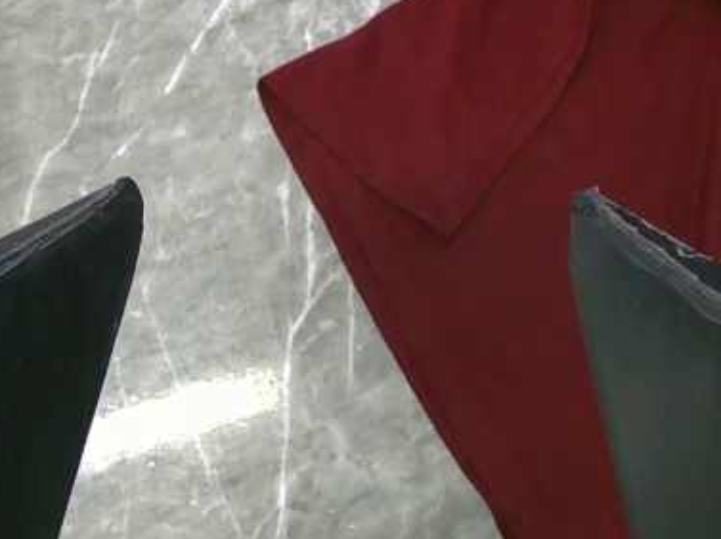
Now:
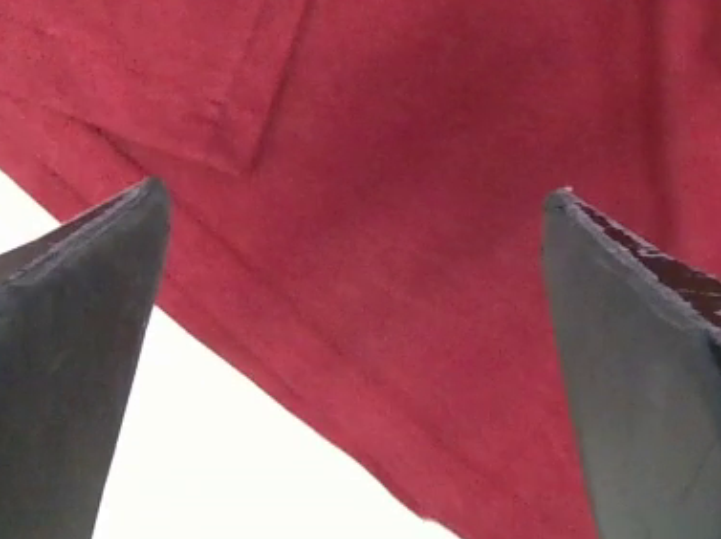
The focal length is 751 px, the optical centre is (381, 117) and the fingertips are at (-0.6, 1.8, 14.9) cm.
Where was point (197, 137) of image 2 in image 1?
[425, 213]
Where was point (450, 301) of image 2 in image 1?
[545, 366]
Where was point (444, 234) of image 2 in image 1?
[553, 319]
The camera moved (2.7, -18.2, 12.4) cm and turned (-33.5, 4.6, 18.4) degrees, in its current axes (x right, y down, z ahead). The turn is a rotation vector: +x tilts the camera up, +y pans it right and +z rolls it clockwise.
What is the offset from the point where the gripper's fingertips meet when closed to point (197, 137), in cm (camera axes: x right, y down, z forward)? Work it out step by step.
Same point in image 1: (425, 213)
Lens distortion: small
With the camera's turn undone = (425, 213) rotated by (33.5, -4.6, -18.4) degrees = (319, -256)
Shift in y = -256 - 137 = -393 px
Pixels from centre = -256 - 117 = -373 px
Depth = (focal length · move down - pixels from centre · move ahead) / shift = (751 · (-18.2) - (-373) · 12.4) / (-393) = (-13668.2 - (-4625.2)) / (-393) = -9043 / (-393) = 23.0 cm
Right of the camera = (x - centre x) · depth / focal length = (197 - 381) · 23.0 / 751 = -5.6 cm
Down from the camera = (y - centre y) · depth / focal length = (137 - 117) · 23.0 / 751 = 0.6 cm
Offset = (right, down, depth) - fingertips = (-5.6, 0.6, 23.0) - (-0.6, 1.8, 14.9) = (-5.0, -1.2, 8.1) cm
Between the fingers? no
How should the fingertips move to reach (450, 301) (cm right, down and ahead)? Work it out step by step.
Same point in image 1: (545, 366)
Lens distortion: small
With the camera's turn undone = (545, 366) rotated by (33.5, -4.6, -18.4) degrees = (480, -134)
Shift in y = -134 - 301 = -435 px
Pixels from centre = -134 - 117 = -251 px
Depth = (focal length · move down - pixels from centre · move ahead) / shift = (751 · (-18.2) - (-251) · 12.4) / (-435) = (-13668.2 - (-3112.4)) / (-435) = -10555.8 / (-435) = 24.3 cm
Right of the camera = (x - centre x) · depth / focal length = (450 - 381) · 24.3 / 751 = 2.2 cm
Down from the camera = (y - centre y) · depth / focal length = (301 - 117) · 24.3 / 751 = 6.0 cm
Offset = (right, down, depth) - fingertips = (2.2, 6.0, 24.3) - (-0.6, 1.8, 14.9) = (2.8, 4.2, 9.4) cm
Between the fingers? no
